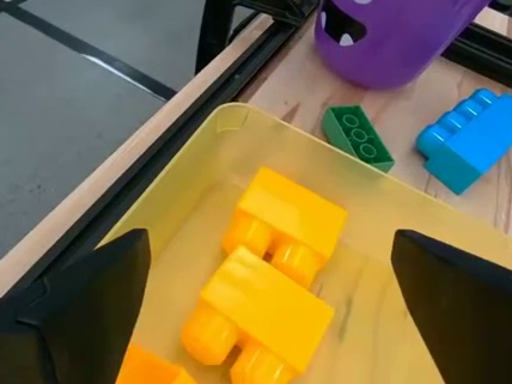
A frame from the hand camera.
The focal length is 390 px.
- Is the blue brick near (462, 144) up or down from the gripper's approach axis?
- down
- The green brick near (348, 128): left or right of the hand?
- right
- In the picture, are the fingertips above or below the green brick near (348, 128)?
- below
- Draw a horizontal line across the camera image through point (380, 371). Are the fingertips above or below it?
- above
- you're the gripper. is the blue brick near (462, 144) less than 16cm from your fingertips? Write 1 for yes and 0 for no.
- 0
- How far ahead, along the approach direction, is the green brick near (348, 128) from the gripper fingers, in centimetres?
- 20.6cm
